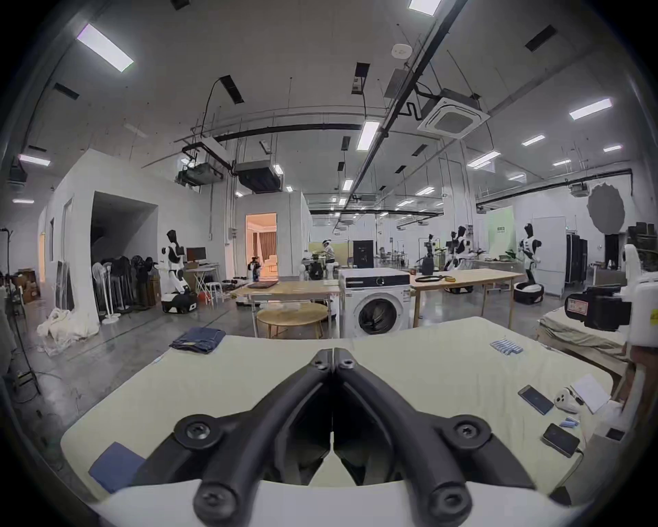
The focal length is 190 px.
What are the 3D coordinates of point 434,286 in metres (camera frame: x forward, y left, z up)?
(1.625, -0.970, -0.206)

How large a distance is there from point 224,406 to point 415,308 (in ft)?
5.583

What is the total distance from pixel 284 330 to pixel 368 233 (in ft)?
21.960

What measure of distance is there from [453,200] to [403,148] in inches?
119.85

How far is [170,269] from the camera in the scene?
9.432 ft

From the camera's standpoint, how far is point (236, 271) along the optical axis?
6.356 m

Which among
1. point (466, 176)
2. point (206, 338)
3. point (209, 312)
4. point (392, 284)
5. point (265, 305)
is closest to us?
point (206, 338)

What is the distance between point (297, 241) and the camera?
6.497 meters

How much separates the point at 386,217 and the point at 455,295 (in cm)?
529.1

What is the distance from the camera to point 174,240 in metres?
2.922

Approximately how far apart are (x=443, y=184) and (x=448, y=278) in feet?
20.738

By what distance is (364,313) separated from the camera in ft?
5.485

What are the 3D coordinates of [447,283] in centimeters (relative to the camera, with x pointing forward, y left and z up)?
(164.9, -113.2, -18.5)

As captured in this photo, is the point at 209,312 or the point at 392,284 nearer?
the point at 392,284

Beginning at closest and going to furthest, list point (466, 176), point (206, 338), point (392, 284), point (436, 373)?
point (436, 373) → point (206, 338) → point (392, 284) → point (466, 176)

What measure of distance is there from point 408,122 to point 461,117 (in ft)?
12.071

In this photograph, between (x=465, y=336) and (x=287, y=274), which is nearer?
(x=465, y=336)

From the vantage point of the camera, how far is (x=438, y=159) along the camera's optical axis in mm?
6193

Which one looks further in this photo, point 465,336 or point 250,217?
point 250,217

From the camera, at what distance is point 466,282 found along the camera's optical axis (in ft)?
5.343

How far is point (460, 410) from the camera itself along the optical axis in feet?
1.376

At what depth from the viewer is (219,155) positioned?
3680mm

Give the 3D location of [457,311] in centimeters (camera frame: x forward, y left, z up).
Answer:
(290.5, -224.9, -84.1)
